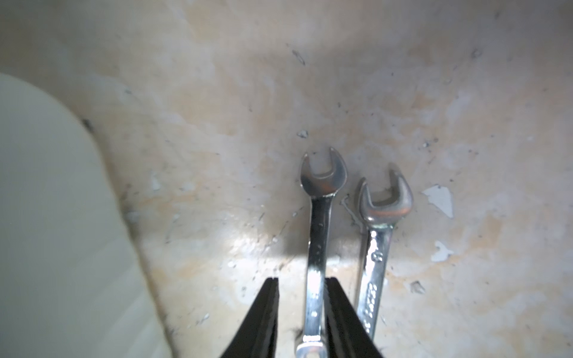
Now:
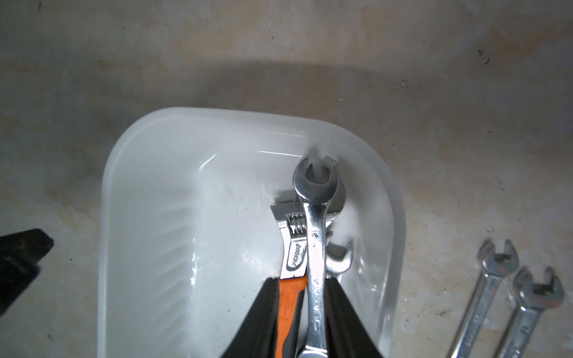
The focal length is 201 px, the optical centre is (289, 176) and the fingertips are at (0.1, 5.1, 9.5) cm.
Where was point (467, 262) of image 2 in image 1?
[289, 191]
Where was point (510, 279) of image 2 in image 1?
[349, 196]
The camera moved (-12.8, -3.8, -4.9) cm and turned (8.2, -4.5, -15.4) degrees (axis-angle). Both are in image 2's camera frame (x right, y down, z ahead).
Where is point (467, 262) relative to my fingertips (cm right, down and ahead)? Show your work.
In image 1: (289, 191)
Lens distortion: small
Without the rotation = (289, 191) rotated by (-8.2, 4.5, 15.4) degrees = (297, 222)
Disparity in x = 297 - 467 = -170 px
Pixels from centre = 297 - 289 = 8 px
Depth = (focal length * move right - pixels from centre * move ahead) / disparity = (201 * (-12.8) - 8 * (-4.9)) / (-170) = (-2572.8 - (-39.2)) / (-170) = -2533.6 / (-170) = 14.9 cm
Right of the camera ≈ 13.2 cm
Down from the camera ≈ 6.0 cm
From the fingertips = (right, down, depth) - fingertips = (13.2, 6.0, 14.9) - (0.1, 5.1, 9.5) = (13.1, 0.9, 5.4) cm
Between the fingers? no
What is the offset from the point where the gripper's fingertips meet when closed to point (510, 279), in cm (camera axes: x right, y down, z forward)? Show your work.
In image 1: (349, 196)
Lens distortion: small
Without the rotation = (349, 196) rotated by (-8.2, 4.5, 15.4) degrees = (357, 245)
Disparity in x = 357 - 510 = -153 px
Pixels from centre = 357 - 289 = 68 px
Depth = (focal length * move right - pixels from centre * move ahead) / disparity = (201 * (-12.8) - 68 * (-4.9)) / (-153) = (-2572.8 - (-333.2)) / (-153) = -2239.6 / (-153) = 14.6 cm
Right of the camera ≈ 16.1 cm
Down from the camera ≈ 7.0 cm
From the fingertips = (right, down, depth) - fingertips = (16.1, 7.0, 14.6) - (0.1, 5.1, 9.5) = (16.0, 1.9, 5.1) cm
Between the fingers? no
